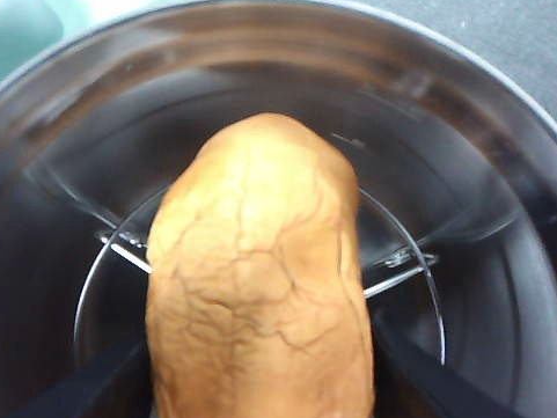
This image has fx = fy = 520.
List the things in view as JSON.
["tan, wrinkled rounded object", "shiny metal pot or bowl", "round wire rack", "dark grey surface", "pale green item"]

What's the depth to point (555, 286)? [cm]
approximately 11.1 centimeters

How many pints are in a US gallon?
There are 8 pints in a US gallon.

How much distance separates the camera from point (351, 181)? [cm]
approximately 11.5 centimeters

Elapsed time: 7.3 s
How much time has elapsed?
The elapsed time is 7.3 s.

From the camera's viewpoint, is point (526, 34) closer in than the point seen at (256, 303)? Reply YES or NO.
NO

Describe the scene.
A tan, rounded object with a creased, cracked-looking surface is seen close up over a shiny metal container. A round wire rack is visible inside the container. A dark grey surface and something pale green show at the top corners.

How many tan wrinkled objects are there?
Just one.

